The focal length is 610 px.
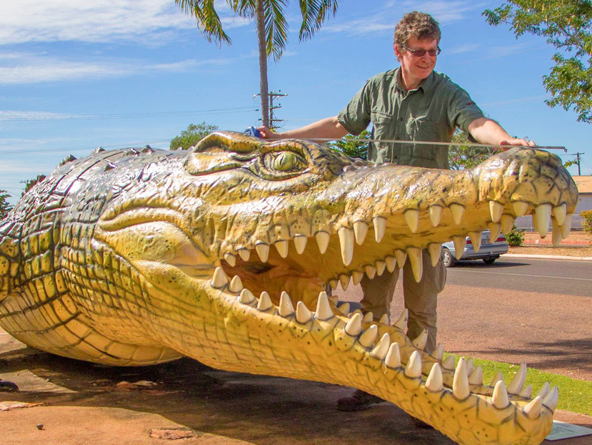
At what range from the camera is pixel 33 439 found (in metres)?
2.88

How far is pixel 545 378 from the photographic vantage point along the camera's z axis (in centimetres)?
491

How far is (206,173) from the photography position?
10.3ft

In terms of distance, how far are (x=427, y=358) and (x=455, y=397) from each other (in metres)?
0.39

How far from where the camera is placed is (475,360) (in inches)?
221

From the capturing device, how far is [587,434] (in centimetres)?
315

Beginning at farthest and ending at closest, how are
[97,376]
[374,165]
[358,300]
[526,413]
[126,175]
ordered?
1. [358,300]
2. [97,376]
3. [126,175]
4. [374,165]
5. [526,413]

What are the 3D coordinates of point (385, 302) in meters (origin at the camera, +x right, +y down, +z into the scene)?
(0.56, 0.50, 3.87)

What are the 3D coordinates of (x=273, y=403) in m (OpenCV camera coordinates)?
(-0.13, 1.08, 3.69)

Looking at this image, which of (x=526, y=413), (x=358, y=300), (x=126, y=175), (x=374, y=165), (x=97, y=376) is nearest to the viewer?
(x=526, y=413)

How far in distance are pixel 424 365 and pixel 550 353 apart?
4281 mm

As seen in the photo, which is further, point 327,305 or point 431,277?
point 431,277

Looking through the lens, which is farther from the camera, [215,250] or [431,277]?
[431,277]

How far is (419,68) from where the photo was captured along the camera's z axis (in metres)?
3.71

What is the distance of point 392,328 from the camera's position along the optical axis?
2.80m

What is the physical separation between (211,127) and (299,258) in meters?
46.4

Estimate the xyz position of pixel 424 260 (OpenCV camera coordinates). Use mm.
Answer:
(794, 232, 3831)

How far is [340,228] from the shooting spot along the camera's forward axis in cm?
258

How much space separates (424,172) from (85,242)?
1941 mm

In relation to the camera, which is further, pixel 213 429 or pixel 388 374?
pixel 213 429

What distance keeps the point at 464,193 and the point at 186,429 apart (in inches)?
72.2

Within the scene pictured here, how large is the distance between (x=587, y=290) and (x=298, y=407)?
30.8ft

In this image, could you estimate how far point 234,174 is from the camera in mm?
3033
